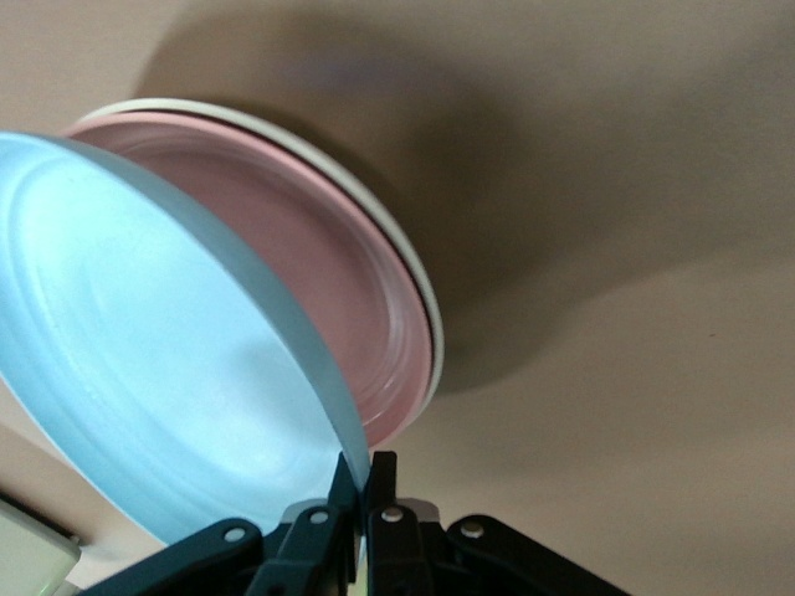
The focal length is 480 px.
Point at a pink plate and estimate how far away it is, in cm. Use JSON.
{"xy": [345, 273], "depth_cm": 18.8}
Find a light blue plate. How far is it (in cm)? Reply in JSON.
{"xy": [164, 359], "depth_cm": 18.0}
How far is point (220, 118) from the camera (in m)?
0.176
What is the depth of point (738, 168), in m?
0.149
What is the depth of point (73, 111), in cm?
21.3
